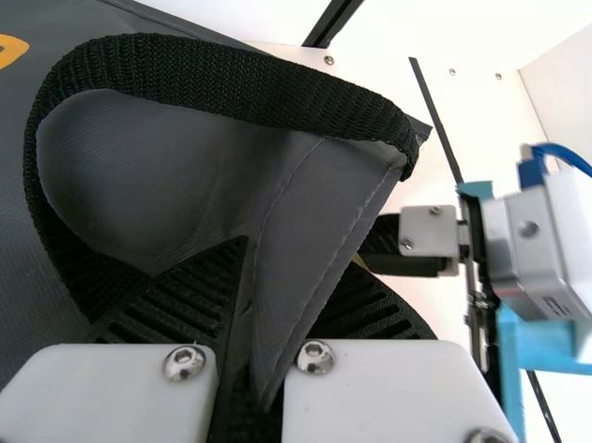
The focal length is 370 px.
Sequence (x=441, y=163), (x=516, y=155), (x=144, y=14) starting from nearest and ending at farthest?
1. (x=144, y=14)
2. (x=441, y=163)
3. (x=516, y=155)

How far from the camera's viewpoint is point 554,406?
48.6cm

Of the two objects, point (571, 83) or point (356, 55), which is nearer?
point (356, 55)

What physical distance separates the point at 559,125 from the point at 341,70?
46.7cm

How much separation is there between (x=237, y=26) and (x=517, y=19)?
1.410ft

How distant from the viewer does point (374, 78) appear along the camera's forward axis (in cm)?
50.6

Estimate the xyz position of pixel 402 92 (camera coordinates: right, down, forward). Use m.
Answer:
(0.155, -0.188, 0.526)

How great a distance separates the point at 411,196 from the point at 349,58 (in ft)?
0.673

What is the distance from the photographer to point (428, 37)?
52.4 centimetres

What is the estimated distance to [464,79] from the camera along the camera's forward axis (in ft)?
2.008

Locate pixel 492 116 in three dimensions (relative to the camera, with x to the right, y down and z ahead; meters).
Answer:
(0.336, -0.180, 0.621)

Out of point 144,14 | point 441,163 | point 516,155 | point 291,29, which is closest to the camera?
point 144,14

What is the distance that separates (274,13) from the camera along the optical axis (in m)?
0.395

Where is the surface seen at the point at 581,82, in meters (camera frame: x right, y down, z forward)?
(0.498, -0.243, 0.630)

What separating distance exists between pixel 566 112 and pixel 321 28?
0.510 metres

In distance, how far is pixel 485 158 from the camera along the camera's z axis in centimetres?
57.5

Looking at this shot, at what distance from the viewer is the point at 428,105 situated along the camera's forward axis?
21.49 inches

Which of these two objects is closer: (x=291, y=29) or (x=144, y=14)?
(x=144, y=14)

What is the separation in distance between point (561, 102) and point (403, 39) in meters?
0.366

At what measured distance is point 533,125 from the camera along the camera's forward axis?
678 mm

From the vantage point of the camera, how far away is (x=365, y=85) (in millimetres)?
495

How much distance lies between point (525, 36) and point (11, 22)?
0.699 meters

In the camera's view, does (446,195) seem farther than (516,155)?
No
